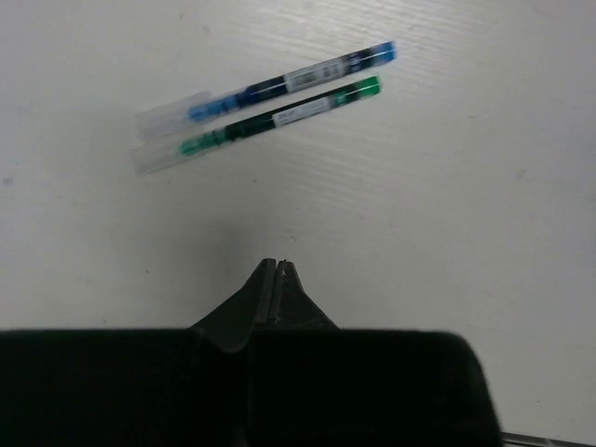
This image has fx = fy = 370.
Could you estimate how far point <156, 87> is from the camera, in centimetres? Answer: 19.4 centimetres.
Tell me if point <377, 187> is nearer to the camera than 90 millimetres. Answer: No.
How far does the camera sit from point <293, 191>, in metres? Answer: 0.217 metres.
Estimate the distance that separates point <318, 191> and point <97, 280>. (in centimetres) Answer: 15.4 centimetres.
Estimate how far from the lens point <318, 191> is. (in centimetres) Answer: 21.8 centimetres.
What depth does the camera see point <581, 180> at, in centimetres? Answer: 22.0 centimetres.
